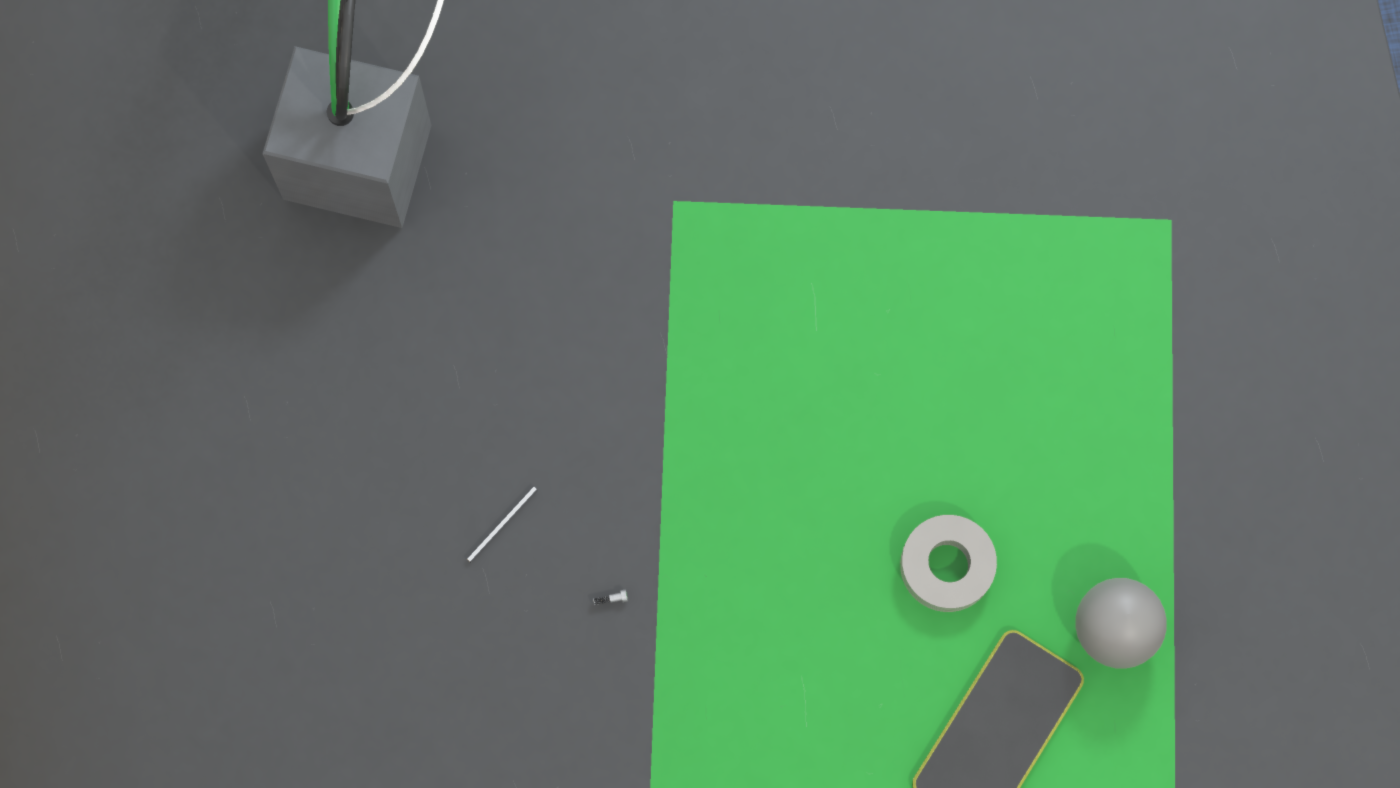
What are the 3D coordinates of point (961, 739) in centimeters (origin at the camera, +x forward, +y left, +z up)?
(197.2, -19.3, -25.5)

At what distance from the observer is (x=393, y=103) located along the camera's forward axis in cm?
197.1

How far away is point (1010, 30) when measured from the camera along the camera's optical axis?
2113 millimetres

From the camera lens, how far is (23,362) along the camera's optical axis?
203.9 centimetres

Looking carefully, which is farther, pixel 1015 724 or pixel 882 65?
pixel 882 65

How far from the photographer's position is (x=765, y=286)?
6.761 feet

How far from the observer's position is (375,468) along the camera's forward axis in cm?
202.3

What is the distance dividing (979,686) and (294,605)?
0.515 metres

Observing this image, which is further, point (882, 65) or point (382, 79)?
point (882, 65)

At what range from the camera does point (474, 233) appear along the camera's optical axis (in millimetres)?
2068

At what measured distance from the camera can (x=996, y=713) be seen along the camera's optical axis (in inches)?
77.84

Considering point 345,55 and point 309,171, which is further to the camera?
point 309,171

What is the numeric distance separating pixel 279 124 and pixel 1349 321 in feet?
2.722

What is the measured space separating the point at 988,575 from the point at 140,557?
636mm

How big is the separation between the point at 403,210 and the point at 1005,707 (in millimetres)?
593

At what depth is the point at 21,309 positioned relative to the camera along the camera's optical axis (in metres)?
2.049

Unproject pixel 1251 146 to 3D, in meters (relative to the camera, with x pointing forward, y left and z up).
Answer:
(2.093, -0.433, 0.194)
